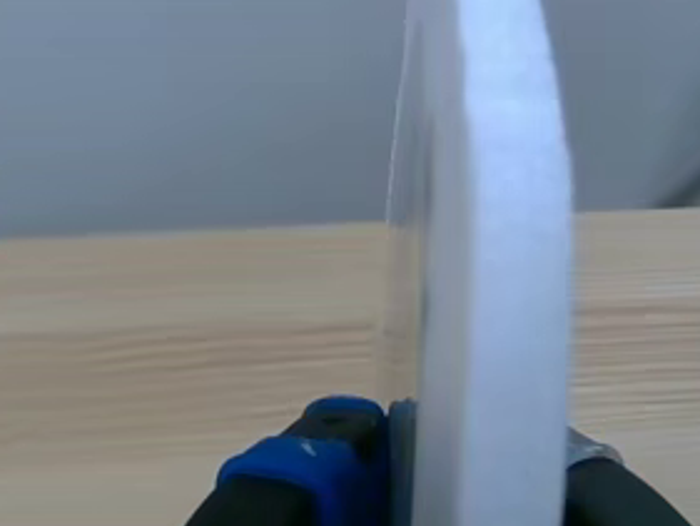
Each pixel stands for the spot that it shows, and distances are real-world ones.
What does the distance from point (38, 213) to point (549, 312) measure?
641 millimetres

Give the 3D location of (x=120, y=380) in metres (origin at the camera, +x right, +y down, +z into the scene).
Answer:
(-0.088, 0.045, 0.375)

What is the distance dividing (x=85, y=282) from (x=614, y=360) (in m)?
0.224

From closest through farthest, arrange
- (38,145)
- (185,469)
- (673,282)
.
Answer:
(185,469), (673,282), (38,145)

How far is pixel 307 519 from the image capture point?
12.5 centimetres

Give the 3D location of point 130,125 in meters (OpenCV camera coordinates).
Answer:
(-0.149, -0.091, 0.681)

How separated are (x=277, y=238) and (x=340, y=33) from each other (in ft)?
0.968

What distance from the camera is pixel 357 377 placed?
0.385 metres

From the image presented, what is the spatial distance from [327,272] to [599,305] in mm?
120

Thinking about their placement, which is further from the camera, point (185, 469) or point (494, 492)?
point (185, 469)

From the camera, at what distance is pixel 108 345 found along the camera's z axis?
0.390 m

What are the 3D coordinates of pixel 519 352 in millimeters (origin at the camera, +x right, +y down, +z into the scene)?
(15, 8, 84)

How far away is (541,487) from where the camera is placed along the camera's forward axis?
8.3 cm

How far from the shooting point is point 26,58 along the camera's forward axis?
0.618 meters

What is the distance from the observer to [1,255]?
432mm

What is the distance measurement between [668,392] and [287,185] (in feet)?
1.420

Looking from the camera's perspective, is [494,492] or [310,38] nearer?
[494,492]

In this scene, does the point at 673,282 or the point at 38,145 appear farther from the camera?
the point at 38,145

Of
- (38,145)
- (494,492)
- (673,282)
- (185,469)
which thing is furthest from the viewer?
(38,145)

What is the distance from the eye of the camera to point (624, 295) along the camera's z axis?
17.33 inches

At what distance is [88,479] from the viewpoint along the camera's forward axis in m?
0.333

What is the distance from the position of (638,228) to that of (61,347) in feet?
0.909

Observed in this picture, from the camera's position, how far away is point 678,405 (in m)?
0.384
